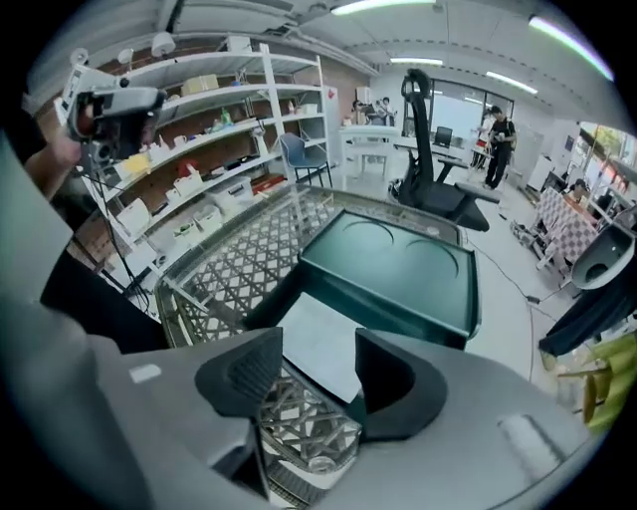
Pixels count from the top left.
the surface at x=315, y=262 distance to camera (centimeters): 21
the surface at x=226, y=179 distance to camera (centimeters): 153
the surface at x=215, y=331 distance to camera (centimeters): 23
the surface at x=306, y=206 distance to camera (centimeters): 48
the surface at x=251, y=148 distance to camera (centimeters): 188
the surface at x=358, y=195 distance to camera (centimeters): 45
